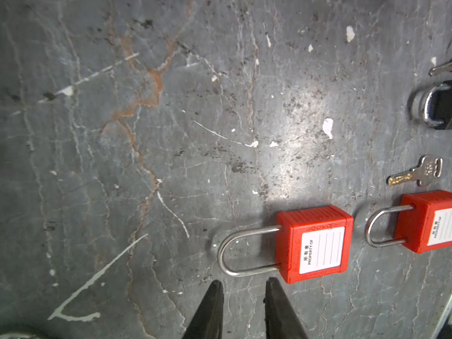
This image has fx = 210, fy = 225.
Query: Using the usual image convention with the origin at the top-left corner, which has a greater row index: the red padlock at (314, 245) or the loose key at (416, 174)?
Result: The red padlock.
Query: If the red padlock at (314, 245) gets towed away from the middle of the image, which side goes last, right or left?
Result: Left.
